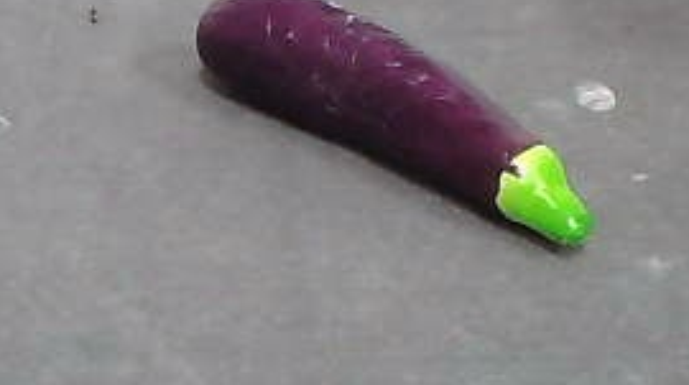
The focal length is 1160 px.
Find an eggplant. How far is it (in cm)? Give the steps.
Position in the image: (299, 57)
Opposite edges: (379, 158), (427, 57)
Size in the image = √((427 - 379)² + (158 - 57)²) = 112 px
Actual size ≈ 3.8 cm
Distance = focal length · actual size / size in the image = 1160 · 3.8 / 112 = 39.4 cm
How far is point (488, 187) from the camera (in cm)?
36.7
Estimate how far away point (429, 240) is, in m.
0.37
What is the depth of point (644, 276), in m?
0.35
